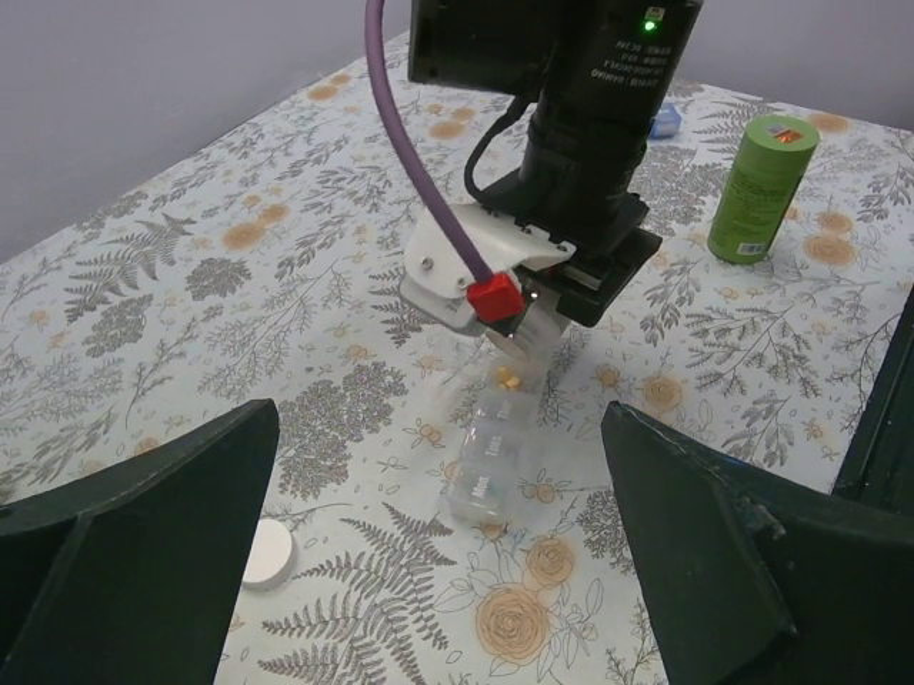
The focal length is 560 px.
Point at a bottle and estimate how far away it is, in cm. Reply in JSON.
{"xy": [779, 143], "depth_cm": 39.4}
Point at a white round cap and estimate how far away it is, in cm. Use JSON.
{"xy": [272, 557], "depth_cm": 33.2}
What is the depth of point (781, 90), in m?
0.646
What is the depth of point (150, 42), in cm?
59.5
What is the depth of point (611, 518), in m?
0.338
